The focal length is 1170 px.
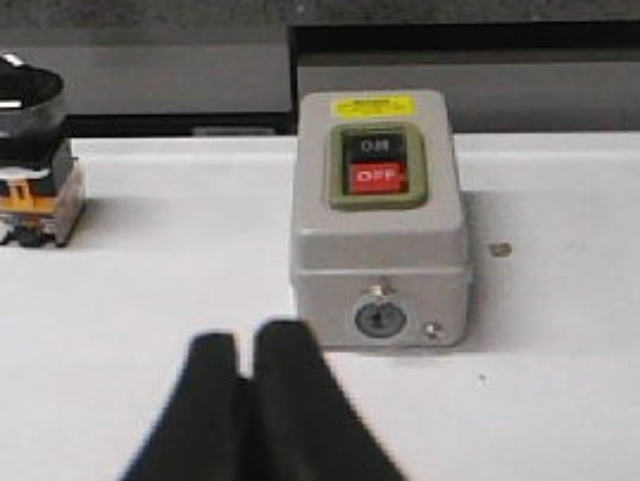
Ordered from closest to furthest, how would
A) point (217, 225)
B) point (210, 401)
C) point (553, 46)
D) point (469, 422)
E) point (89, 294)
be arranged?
point (210, 401)
point (469, 422)
point (89, 294)
point (217, 225)
point (553, 46)

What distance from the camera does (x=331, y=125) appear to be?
439 mm

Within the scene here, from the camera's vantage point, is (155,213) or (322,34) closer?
(155,213)

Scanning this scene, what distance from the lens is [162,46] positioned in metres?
0.52

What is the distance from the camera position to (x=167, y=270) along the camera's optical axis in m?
0.45

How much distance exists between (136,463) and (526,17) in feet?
1.41

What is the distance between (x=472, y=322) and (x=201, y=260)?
10.7cm

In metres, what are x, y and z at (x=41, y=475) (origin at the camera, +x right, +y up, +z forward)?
(-0.085, -0.071, 0.366)

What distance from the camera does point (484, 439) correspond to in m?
0.37

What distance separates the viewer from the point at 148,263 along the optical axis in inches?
17.95

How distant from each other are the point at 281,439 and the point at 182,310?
1.127ft

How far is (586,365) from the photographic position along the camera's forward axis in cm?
40.0

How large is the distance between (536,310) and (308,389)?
334mm

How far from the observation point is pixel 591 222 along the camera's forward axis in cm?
47.0

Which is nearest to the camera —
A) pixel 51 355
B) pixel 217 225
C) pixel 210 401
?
pixel 210 401

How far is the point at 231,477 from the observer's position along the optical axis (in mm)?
86

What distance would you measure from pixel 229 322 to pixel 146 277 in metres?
0.04

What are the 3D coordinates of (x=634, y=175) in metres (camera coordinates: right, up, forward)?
(0.130, 0.028, 0.500)

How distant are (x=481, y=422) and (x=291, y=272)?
0.248 ft

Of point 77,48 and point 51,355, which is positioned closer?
point 51,355

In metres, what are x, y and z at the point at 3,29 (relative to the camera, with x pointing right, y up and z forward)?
(-0.141, 0.093, 0.508)

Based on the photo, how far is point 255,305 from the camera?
43.2cm
